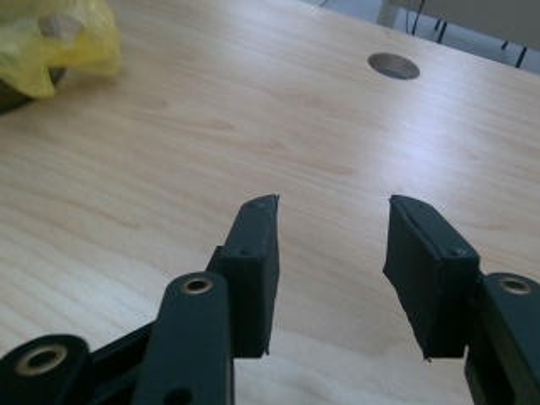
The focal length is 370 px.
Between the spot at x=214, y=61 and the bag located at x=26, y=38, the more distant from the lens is the spot at x=214, y=61.
